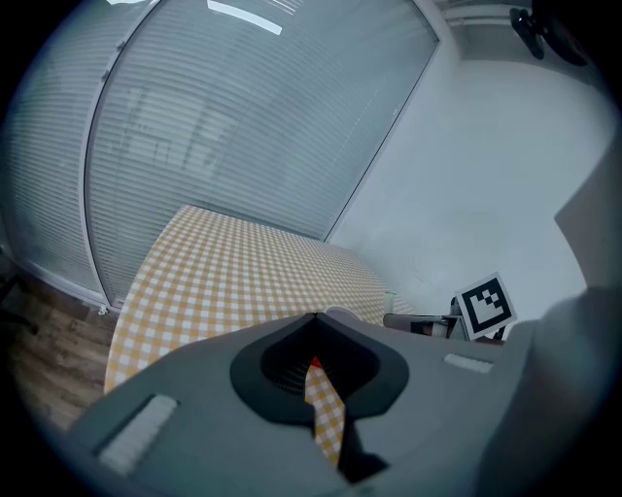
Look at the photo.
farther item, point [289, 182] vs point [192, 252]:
Point [289, 182].
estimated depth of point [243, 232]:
40.3 centimetres.
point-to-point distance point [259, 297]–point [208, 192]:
39.8 centimetres.
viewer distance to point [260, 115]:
34.3 centimetres.
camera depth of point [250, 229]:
43.6 centimetres.
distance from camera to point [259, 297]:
23.9 centimetres.
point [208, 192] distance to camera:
40.4 centimetres.
